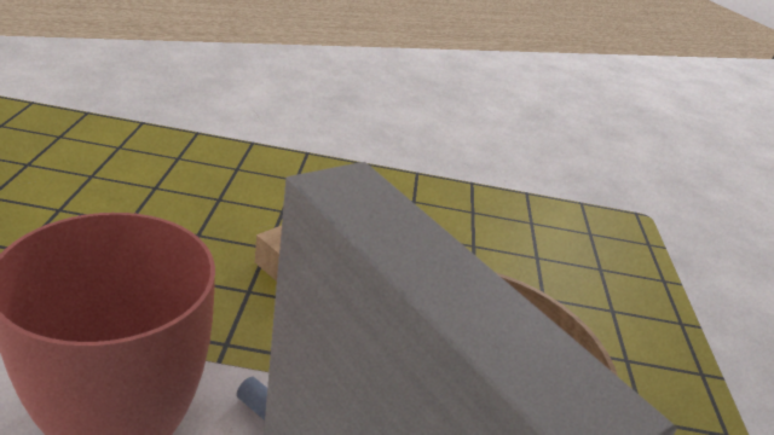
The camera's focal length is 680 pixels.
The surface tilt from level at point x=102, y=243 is 88°.
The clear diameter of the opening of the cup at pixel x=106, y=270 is 91 mm.
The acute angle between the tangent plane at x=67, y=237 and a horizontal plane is 90°.
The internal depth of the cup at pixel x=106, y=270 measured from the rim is 97 mm.
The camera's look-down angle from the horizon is 33°.
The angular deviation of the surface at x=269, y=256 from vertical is 0°.
